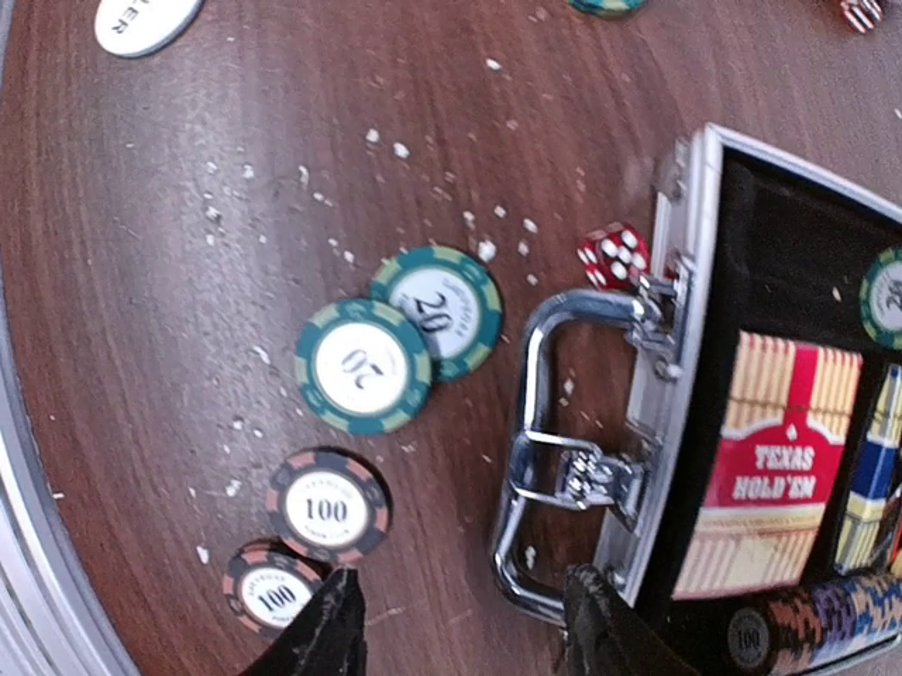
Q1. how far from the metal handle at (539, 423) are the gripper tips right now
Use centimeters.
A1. 5.8 centimeters away.

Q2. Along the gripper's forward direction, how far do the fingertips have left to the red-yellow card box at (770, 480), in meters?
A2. Looks like 0.037 meters.

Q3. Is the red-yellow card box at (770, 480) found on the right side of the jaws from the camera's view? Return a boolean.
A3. true

